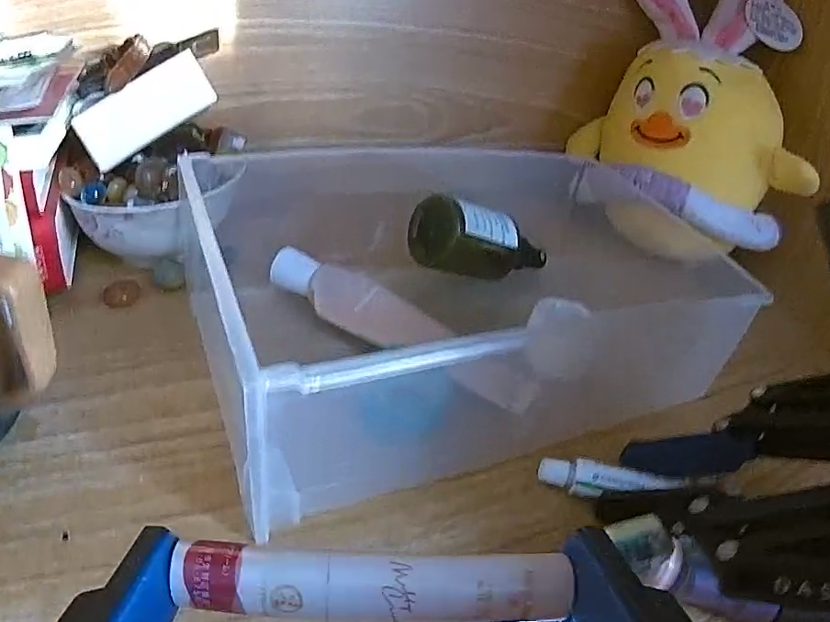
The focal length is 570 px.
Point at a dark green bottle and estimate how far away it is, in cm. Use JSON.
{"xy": [458, 237], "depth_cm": 28.0}
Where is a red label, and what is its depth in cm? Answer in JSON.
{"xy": [208, 572], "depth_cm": 10.3}
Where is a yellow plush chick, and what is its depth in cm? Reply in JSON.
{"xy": [693, 120], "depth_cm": 31.4}
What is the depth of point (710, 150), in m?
0.312
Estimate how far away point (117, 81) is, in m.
0.219
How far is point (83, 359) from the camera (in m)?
0.244
